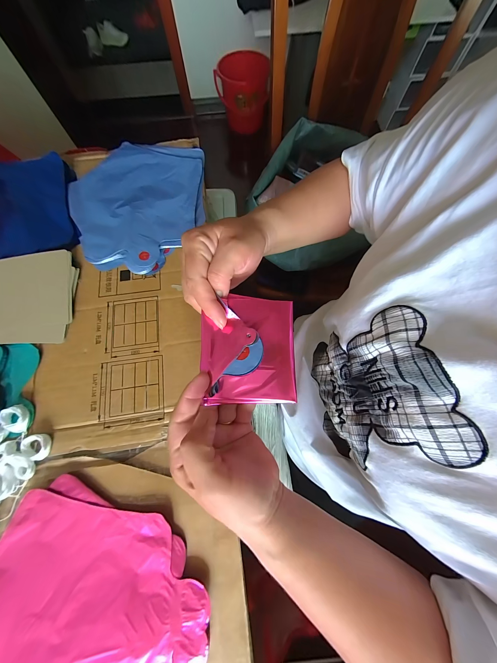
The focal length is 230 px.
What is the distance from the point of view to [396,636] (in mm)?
155

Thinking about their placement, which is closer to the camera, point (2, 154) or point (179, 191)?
point (179, 191)

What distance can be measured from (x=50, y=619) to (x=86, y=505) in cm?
10.0

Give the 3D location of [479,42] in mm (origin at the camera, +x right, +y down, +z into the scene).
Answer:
(1375, -1721, 1346)

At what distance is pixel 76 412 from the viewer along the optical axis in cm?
28.5

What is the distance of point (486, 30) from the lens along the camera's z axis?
4.311ft

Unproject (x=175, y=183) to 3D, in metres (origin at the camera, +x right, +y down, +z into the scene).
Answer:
(-0.126, -0.257, 0.392)

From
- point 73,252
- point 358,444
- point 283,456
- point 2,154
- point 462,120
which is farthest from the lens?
point 2,154

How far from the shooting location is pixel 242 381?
19.9cm

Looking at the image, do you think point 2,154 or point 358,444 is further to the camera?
point 2,154

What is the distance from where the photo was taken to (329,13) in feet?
1.744

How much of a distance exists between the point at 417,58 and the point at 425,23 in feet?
0.530

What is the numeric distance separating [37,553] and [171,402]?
197 mm

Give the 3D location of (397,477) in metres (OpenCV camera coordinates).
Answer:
(0.111, 0.108, 0.168)

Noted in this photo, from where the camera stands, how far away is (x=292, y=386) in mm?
196

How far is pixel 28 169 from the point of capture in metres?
0.408

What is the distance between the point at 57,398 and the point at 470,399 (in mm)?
411

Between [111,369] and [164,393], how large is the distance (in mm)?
81

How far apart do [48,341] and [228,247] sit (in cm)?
29.7

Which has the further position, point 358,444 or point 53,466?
point 53,466

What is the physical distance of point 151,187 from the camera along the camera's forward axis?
1.286 feet

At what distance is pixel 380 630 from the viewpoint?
0.514 ft

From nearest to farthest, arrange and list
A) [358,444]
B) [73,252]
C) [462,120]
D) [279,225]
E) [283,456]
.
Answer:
1. [462,120]
2. [358,444]
3. [279,225]
4. [73,252]
5. [283,456]
